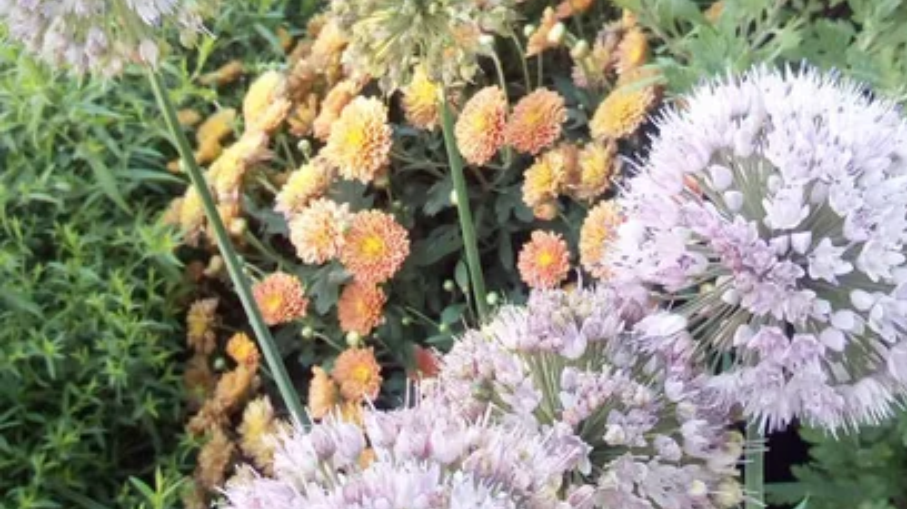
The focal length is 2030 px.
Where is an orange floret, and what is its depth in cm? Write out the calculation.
Position in the image: (361, 138)
Opposite edges: (352, 176), (370, 96)
Apparent span = sqrt((370 - 352)**2 + (176 - 96)**2) = 82 px
Actual span ~ 2.3 cm
Depth = focal length * actual span / apparent span = 2030 * 2.3 / 82 = 56.9 cm
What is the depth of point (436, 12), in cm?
45.9
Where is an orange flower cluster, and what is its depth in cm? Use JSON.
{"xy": [399, 163], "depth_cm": 60.4}
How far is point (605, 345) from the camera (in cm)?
40.1
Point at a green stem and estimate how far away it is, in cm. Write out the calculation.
Position in the image: (230, 254)
Opposite edges: (154, 72), (305, 427)
Apparent span = sqrt((305 - 154)**2 + (427 - 72)**2) = 386 px
Actual span ~ 8.6 cm
Depth = focal length * actual span / apparent span = 2030 * 8.6 / 386 = 45.2 cm
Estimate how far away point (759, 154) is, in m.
0.386
